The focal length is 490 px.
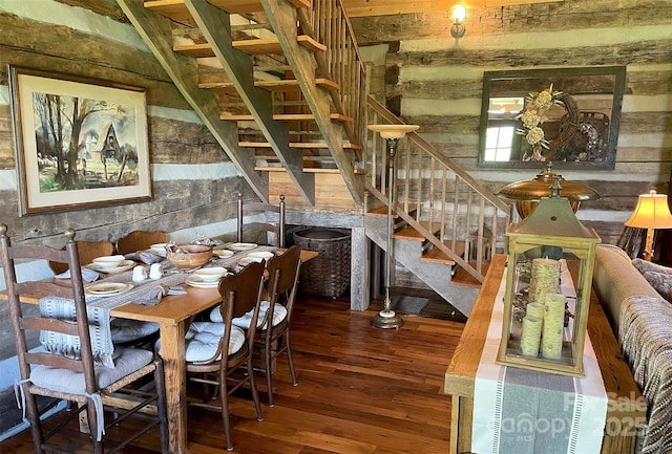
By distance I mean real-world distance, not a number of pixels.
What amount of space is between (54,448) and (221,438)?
751mm

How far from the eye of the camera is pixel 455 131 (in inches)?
195

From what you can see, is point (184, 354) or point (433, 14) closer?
point (184, 354)

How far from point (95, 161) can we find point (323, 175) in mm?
2045

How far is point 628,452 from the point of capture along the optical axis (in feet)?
4.18

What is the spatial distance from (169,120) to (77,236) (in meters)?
1.13

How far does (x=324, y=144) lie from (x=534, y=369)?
2.64 m

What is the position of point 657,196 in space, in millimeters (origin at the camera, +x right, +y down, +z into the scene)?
(2274, -215, 3447)

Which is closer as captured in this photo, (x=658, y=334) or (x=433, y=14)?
(x=658, y=334)

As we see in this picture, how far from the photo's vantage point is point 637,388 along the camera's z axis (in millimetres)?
1297

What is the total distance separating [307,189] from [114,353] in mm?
2490

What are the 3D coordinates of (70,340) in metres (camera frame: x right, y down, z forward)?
(-1.15, 0.49, 2.12)

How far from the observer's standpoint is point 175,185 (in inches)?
146

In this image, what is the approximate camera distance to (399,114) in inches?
201

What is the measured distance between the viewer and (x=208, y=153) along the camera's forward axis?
406 cm

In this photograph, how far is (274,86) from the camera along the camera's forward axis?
3.53 metres

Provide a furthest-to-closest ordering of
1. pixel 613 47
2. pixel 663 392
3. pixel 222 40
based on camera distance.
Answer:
pixel 613 47 → pixel 222 40 → pixel 663 392

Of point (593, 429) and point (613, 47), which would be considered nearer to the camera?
point (593, 429)

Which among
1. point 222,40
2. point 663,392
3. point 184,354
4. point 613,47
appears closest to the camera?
point 663,392

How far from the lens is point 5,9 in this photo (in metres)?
2.39

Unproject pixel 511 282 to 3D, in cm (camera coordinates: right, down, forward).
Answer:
(50, 16, 140)

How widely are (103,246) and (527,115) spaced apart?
2489mm

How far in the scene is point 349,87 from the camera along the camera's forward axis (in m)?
3.83
